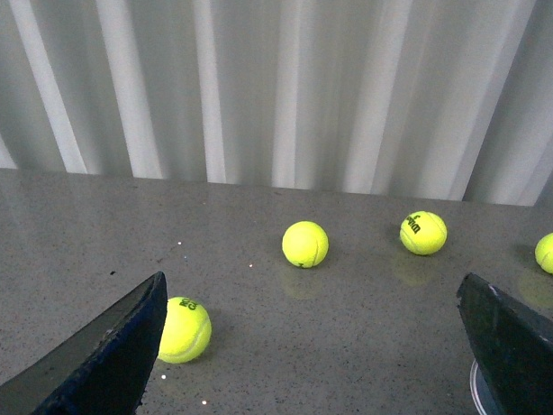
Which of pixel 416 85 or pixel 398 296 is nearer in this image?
pixel 398 296

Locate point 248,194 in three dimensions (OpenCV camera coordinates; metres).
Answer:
(-0.056, -0.026, 0.713)

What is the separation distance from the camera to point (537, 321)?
78 millimetres

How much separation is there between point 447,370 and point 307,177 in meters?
0.441

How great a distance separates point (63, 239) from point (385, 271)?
1.643 ft

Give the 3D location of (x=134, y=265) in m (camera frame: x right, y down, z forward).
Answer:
(-0.203, 0.083, 0.514)

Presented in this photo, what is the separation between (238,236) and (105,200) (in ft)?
0.894

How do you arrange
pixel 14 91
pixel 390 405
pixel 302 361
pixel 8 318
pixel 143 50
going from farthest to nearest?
pixel 14 91, pixel 143 50, pixel 8 318, pixel 302 361, pixel 390 405

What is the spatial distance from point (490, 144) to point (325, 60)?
36.2cm

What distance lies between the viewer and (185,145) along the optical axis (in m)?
0.748

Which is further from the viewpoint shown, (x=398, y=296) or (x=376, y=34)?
(x=376, y=34)

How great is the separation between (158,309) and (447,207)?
72.8 cm

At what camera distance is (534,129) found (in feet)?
2.117

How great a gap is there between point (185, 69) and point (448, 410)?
0.642 meters

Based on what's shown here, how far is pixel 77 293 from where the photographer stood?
46.2 cm

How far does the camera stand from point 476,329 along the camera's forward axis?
9.1 cm

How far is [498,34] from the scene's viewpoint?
57.0 cm

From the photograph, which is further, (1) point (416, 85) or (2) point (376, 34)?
(1) point (416, 85)

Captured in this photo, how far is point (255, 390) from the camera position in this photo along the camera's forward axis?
1.185ft

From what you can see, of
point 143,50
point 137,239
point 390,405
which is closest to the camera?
point 390,405

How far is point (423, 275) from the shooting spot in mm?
531

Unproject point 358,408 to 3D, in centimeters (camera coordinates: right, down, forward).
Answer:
(8.2, 19.9, 35.1)

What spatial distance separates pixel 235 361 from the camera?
1.275 ft
